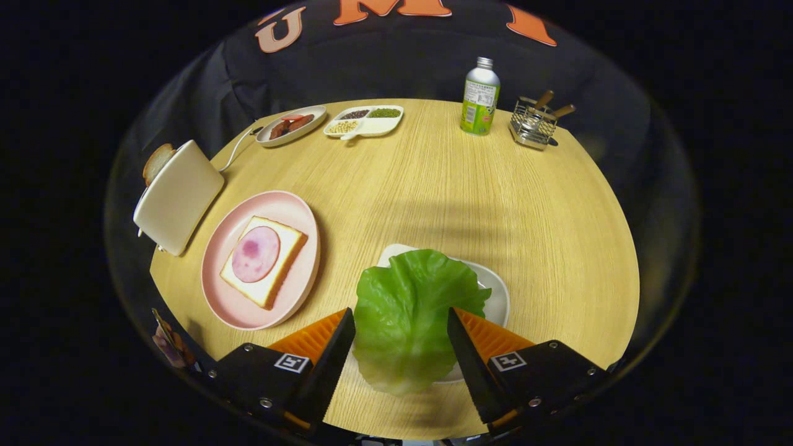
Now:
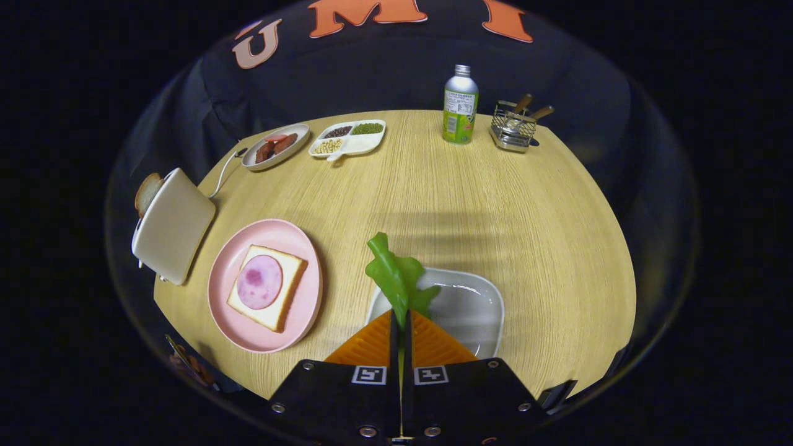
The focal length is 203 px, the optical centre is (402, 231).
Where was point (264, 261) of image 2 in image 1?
[264, 232]
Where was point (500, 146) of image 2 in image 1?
[518, 141]
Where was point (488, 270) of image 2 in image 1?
[496, 263]
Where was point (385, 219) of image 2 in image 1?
[393, 199]
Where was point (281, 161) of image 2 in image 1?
[295, 139]
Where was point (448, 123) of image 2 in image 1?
[467, 113]
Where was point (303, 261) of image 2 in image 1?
[303, 235]
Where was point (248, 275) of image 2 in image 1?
[245, 247]
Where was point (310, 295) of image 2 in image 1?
[305, 271]
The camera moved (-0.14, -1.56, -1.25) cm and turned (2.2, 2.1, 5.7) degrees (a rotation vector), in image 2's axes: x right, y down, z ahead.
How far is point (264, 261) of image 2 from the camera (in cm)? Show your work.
Same point in image 1: (264, 232)
Lens distortion: too large to triangulate
Depth by eye: about 21.6 cm
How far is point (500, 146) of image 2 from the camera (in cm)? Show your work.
Same point in image 1: (518, 141)
Lens distortion: too large to triangulate
Depth by eye: about 33.6 cm
